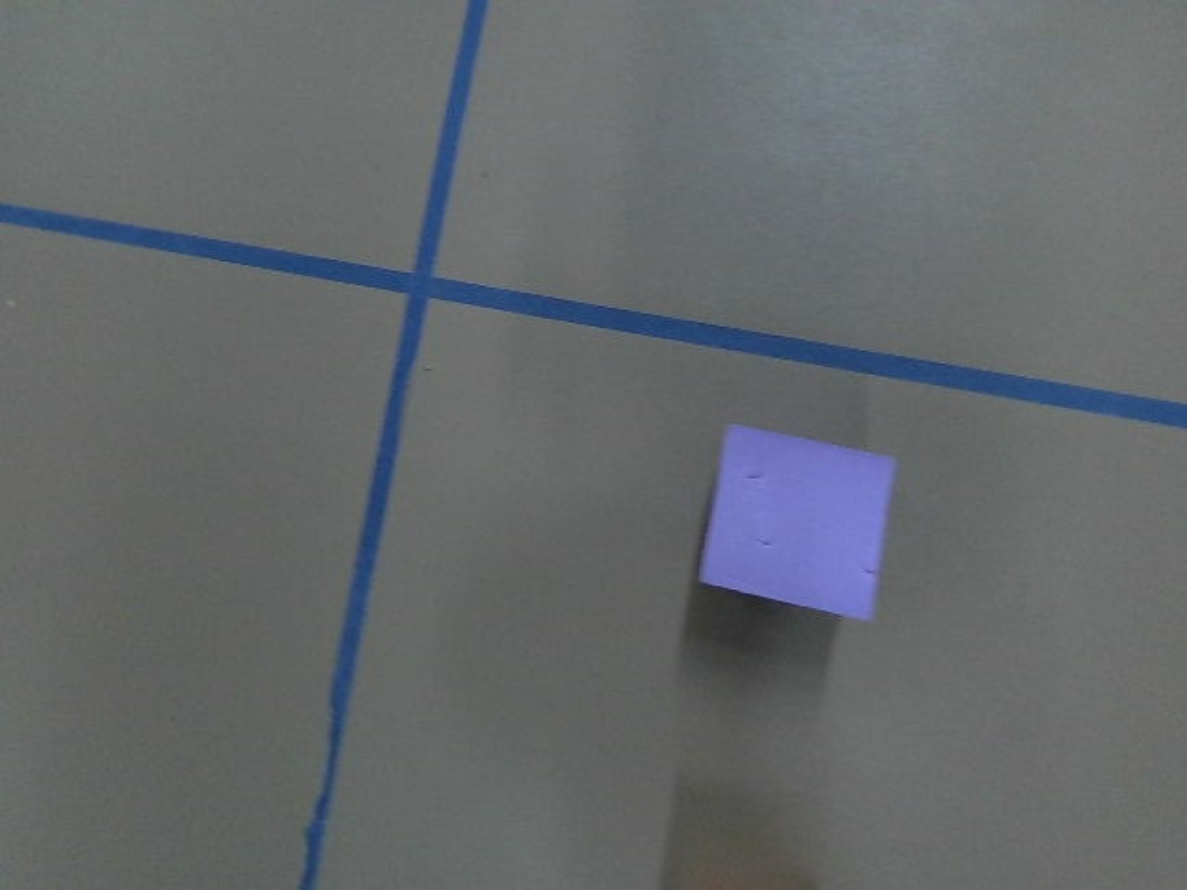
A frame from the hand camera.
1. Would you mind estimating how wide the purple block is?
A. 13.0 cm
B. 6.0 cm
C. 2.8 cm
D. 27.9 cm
B
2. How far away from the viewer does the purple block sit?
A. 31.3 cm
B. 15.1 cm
A
